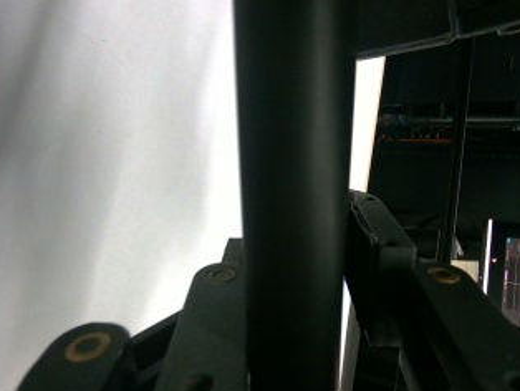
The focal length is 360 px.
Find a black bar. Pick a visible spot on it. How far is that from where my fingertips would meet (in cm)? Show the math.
Where the fingertips would meet: at (310, 219), depth ≈ 11.2 cm
Black bar: at (293, 35), depth ≈ 4.1 cm
Ahead = object depth − fingertip depth = 4.1 − 11.2 = -7.1 cm
Right of the fingertips ≈ -0.8 cm
Down from the fingertips ≈ -2.5 cm
Straight-line distance = √(ahead² + right² + down²) = √((-7.1)² + (-0.8)² + (-2.5)²) = 7.6 cm
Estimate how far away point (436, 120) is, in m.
1.910
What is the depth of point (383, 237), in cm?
7.6
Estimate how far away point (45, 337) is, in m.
0.112
